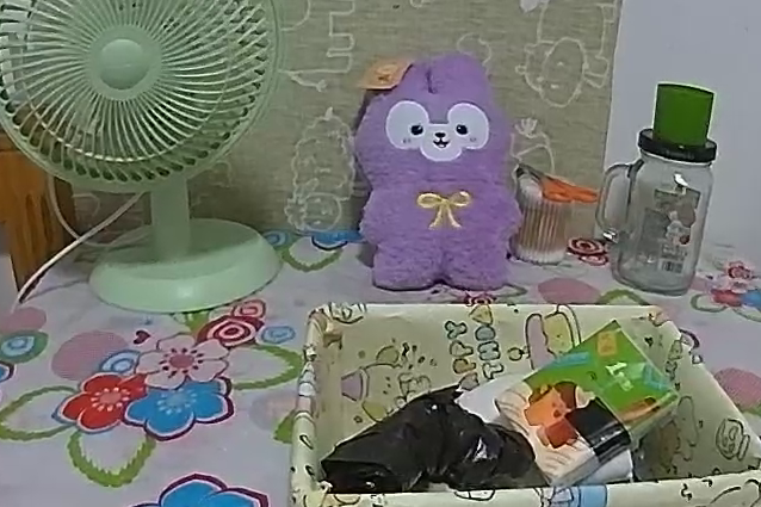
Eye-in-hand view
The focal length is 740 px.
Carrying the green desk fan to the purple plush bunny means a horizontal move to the right in the frame.
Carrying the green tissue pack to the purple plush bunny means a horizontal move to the left in the frame.
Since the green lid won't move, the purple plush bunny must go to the right in the image to meet it.
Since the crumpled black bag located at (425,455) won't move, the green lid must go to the left in the image to meet it.
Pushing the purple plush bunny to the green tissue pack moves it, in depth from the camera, closer
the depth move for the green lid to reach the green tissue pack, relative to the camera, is closer
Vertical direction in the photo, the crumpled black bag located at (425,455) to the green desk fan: up.
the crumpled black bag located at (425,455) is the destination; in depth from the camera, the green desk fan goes closer
